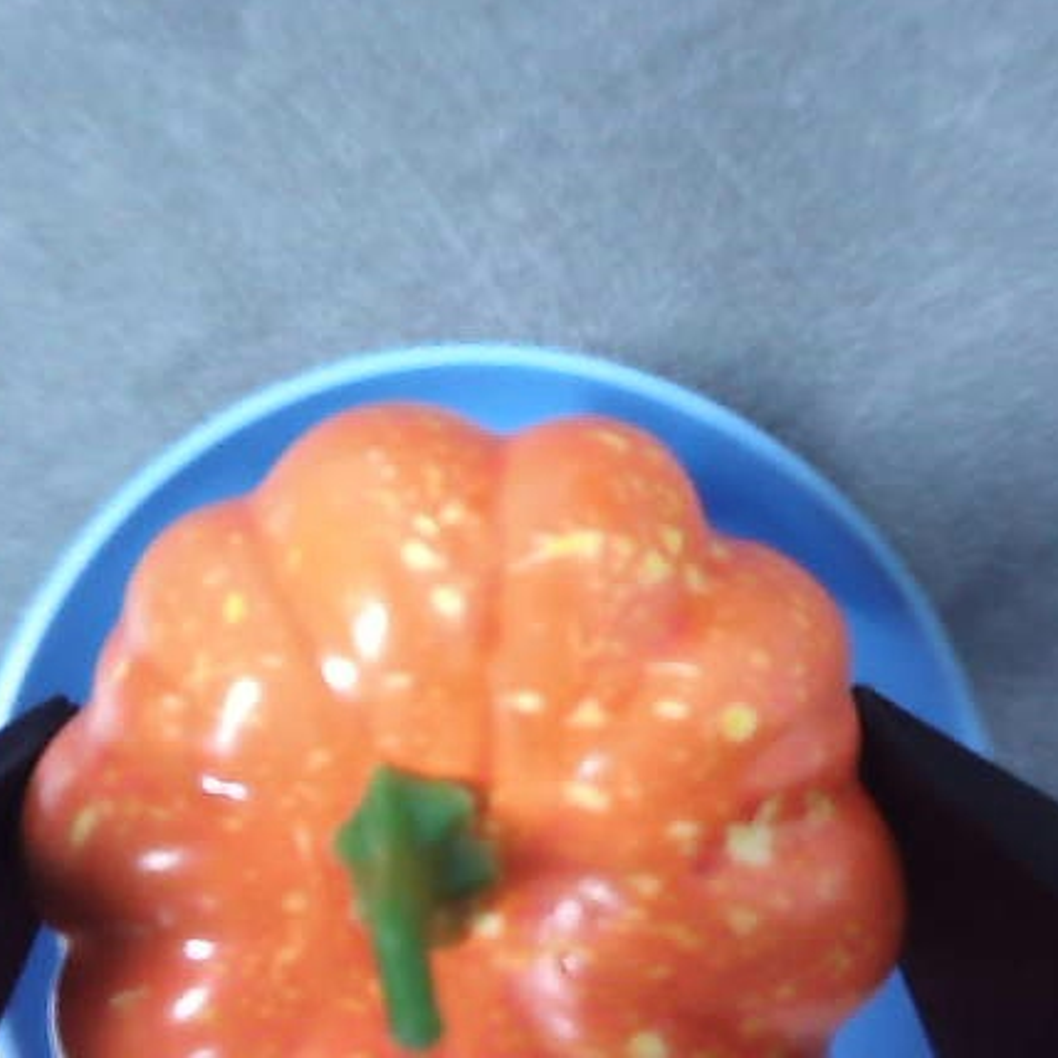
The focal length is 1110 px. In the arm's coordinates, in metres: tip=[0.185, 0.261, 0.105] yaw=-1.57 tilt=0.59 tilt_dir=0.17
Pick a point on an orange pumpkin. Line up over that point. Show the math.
Orange pumpkin: pixel (498, 643)
Going straight down, the gripper lands at: (468, 728)
Offset right in the image ≈ 0.006 m
Offset up in the image ≈ 0.008 m
Image right, in the arm's axes = (cos(yaw), sin(yaw)) = (cos(-1.57), sin(-1.57)) = (0.001, -1.000)
Image up, in the arm's axes = (-sin(yaw), cos(yaw)) = (1.000, 0.001)
Move = offset right × image right + offset up × image up = 0.006 × (0.001, -1.000) + 0.008 × (1.000, 0.001) = (0.008, -0.006) m
New position = tip + move = (0.185, 0.261) + (0.008, -0.006) = (0.193, 0.255) m
Distance to move = √(0.008² + (-0.006)²) = 0.010 m
Lined up before the move (within 0.02 m)? 0.010 < 0.02, so yes
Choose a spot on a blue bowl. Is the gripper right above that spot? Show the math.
Blue bowl: pixel (762, 490)
Going straight down, the gripper lands at: (468, 728)
Offset right in the image ≈ 0.038 m
Offset up in the image ≈ 0.032 m
Image right, in the arm's axes = (cos(yaw), sin(yaw)) = (cos(-1.57), sin(-1.57)) = (0.001, -1.000)
Image up, in the arm's axes = (-sin(yaw), cos(yaw)) = (1.000, 0.001)
Move = offset right × image right + offset up × image up = 0.038 × (0.001, -1.000) + 0.032 × (1.000, 0.001) = (0.032, -0.038) m
New position = tip + move = (0.185, 0.261) + (0.032, -0.038) = (0.217, 0.223) m
Distance to move = √(0.032² + (-0.038)²) = 0.050 m
Lined up (within 0.02 m)? 0.050 ≥ 0.02, so no
